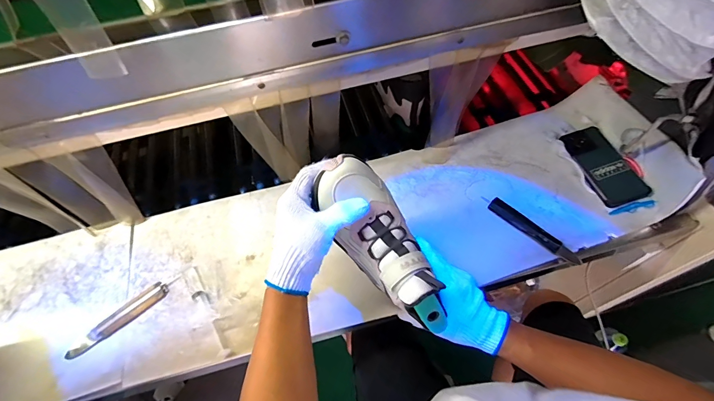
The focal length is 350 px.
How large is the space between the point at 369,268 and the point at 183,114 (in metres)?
0.355

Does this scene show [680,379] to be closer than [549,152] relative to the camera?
Yes

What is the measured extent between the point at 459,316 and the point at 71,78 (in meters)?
0.595

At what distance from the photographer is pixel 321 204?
45.3cm

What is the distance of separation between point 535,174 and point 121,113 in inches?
27.69

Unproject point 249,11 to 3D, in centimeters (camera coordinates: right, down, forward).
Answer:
(-14.3, -25.2, 46.6)

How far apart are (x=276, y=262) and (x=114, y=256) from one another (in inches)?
16.64

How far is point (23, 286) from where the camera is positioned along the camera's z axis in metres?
0.624

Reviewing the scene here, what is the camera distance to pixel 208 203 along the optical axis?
26.68 inches

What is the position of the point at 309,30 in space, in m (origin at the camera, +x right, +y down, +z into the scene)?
(-0.065, -0.229, 0.472)

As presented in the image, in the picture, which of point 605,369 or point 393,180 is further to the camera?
point 393,180

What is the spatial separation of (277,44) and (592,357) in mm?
588

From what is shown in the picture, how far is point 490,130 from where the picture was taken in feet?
2.362

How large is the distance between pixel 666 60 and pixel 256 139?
56.7 cm

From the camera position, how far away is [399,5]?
475 millimetres

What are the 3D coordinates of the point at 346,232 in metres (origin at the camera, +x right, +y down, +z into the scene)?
(-0.013, 0.041, 0.452)

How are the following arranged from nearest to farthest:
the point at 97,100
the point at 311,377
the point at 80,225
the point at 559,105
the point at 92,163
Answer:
the point at 311,377
the point at 97,100
the point at 92,163
the point at 80,225
the point at 559,105

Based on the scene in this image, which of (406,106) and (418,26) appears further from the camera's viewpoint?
(406,106)

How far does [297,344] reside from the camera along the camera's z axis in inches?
15.89

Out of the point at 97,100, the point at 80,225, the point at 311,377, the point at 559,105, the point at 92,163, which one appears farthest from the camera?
the point at 559,105

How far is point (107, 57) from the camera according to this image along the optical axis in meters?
0.422

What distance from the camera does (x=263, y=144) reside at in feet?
1.957

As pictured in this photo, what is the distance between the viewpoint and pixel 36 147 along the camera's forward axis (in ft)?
1.640
